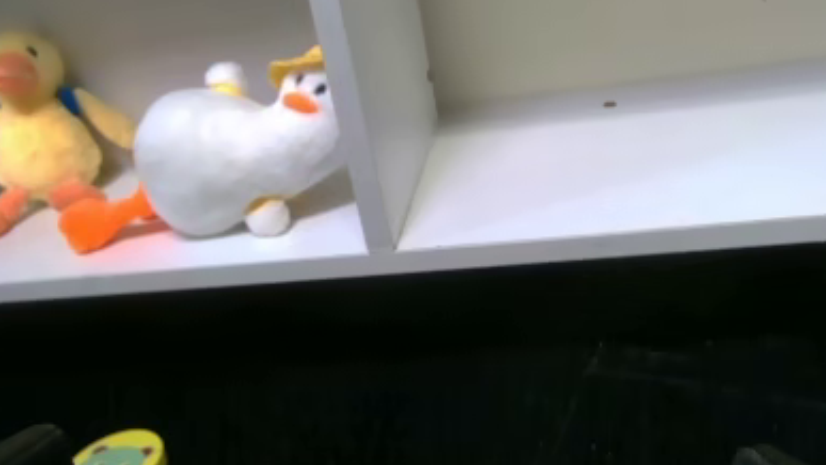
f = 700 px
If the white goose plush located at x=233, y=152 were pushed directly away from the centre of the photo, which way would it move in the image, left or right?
left
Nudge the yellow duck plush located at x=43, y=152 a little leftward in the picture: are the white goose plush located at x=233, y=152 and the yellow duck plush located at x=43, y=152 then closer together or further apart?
further apart
